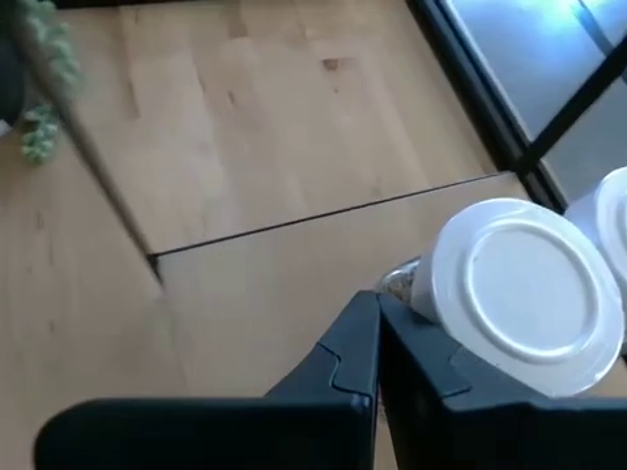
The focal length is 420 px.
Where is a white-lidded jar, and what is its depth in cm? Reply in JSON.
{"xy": [516, 287], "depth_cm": 8.8}
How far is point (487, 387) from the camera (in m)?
0.060
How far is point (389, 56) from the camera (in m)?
0.336
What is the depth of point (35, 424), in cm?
19.3
